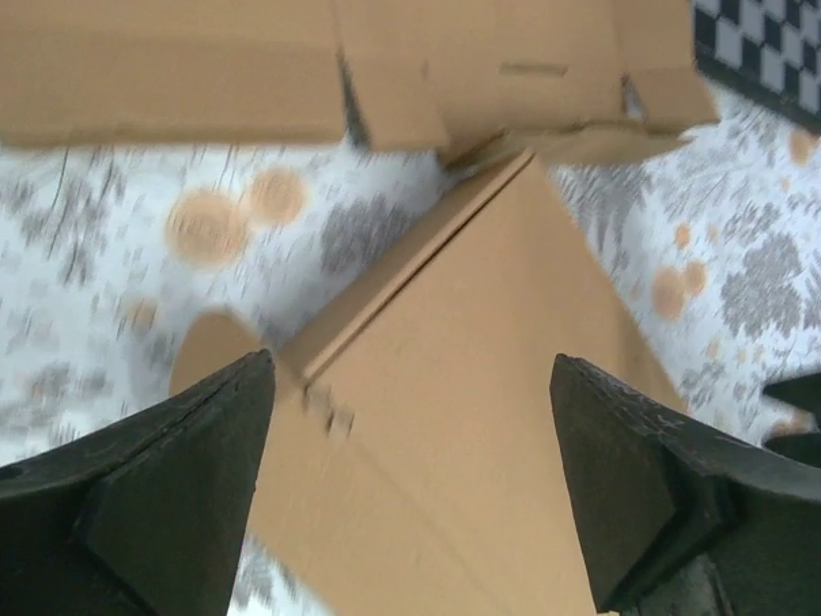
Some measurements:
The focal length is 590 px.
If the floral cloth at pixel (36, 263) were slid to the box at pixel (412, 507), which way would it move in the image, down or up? down
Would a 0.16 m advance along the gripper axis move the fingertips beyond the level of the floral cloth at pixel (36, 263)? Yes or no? yes
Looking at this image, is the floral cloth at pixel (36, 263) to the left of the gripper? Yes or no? yes
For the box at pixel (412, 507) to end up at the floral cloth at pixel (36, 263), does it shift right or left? left
